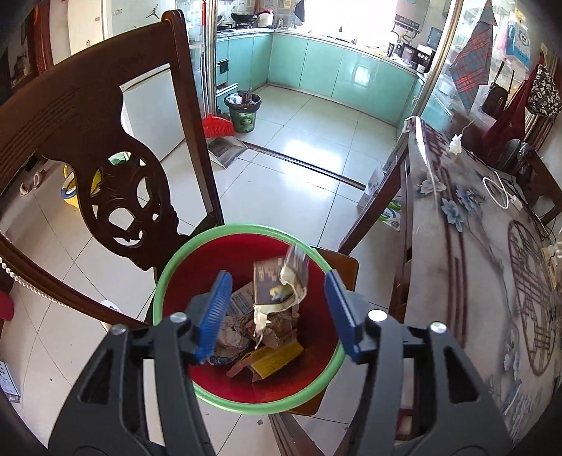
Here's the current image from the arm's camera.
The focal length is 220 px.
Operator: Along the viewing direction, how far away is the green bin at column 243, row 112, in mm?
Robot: The depth is 1431 millimetres.
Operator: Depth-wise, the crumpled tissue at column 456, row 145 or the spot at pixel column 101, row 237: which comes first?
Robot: I'd say the spot at pixel column 101, row 237.
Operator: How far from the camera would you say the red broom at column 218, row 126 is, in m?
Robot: Roughly 1.293 metres.
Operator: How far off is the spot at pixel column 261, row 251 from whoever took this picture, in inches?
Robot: Roughly 12.9 inches from the viewpoint.
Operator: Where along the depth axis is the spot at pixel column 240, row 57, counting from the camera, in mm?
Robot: 1572 millimetres, roughly.
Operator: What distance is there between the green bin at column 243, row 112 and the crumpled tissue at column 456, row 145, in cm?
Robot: My estimate is 139.6 centimetres.
